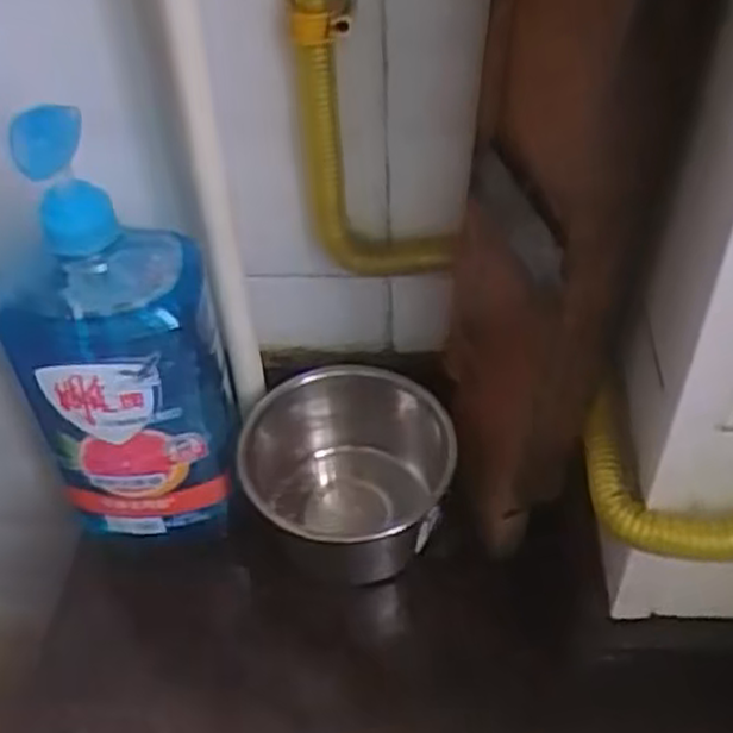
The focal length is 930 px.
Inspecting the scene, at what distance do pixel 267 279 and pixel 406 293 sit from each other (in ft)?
0.29

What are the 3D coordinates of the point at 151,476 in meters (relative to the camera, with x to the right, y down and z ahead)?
(-0.125, 0.064, 0.537)

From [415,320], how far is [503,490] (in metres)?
0.13

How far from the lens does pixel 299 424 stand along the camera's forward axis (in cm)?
63.2

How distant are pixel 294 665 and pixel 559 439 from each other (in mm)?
214

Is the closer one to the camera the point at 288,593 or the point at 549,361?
the point at 549,361

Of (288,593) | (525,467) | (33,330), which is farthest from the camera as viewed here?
(288,593)

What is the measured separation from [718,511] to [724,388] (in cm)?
7.7

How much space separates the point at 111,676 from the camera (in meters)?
0.62

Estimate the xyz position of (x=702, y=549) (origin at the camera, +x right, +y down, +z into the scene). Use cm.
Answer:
(15.0, 8.2, 41.6)

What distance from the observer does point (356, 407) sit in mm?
641

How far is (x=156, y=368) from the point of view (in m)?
0.48

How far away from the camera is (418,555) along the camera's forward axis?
0.59 meters

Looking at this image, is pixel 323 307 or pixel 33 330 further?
pixel 323 307

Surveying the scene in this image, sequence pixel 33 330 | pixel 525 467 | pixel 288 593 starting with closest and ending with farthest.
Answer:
pixel 33 330 < pixel 525 467 < pixel 288 593

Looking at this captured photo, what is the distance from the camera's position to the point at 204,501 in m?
0.57

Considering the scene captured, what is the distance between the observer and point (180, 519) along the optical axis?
1.897ft

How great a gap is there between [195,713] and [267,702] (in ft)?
0.14

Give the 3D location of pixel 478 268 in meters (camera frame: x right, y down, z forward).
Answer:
(0.064, -0.056, 0.531)

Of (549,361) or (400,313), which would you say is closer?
(549,361)

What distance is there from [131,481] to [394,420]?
0.19 metres

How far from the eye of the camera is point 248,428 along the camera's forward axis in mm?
584

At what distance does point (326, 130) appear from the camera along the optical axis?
50.1 centimetres
